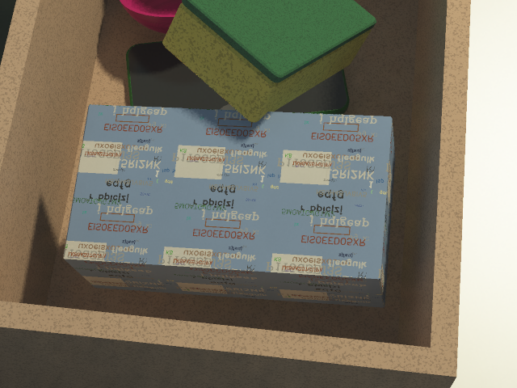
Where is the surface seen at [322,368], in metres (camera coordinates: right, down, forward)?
(0.032, 0.088, 0.567)

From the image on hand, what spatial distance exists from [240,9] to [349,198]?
12.6 cm

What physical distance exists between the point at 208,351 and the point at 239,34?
0.18 m

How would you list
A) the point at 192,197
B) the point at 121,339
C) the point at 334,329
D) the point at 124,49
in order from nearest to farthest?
the point at 121,339 < the point at 192,197 < the point at 334,329 < the point at 124,49

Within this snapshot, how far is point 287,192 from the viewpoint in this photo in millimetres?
624

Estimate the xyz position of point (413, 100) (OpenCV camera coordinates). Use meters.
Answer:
(0.111, -0.067, 0.808)

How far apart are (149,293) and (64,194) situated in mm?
90

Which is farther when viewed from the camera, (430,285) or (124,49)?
(124,49)

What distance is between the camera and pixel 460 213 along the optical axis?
0.59 metres

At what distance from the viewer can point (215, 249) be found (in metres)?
0.62

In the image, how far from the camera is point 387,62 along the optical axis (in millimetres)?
827

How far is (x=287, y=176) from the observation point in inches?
24.70

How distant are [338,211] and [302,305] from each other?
14.6cm

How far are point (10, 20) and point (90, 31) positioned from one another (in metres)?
1.22

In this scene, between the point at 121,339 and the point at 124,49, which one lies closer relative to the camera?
the point at 121,339

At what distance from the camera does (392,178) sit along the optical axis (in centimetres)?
66.4

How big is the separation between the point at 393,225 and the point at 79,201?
0.770 ft

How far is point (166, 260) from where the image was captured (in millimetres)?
621

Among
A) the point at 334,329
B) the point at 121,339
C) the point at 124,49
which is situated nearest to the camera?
the point at 121,339

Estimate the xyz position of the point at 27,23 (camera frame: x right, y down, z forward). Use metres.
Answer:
(-0.132, -0.097, 0.642)

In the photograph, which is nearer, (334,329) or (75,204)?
(75,204)

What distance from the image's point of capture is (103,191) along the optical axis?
640 millimetres

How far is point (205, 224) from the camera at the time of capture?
625 millimetres
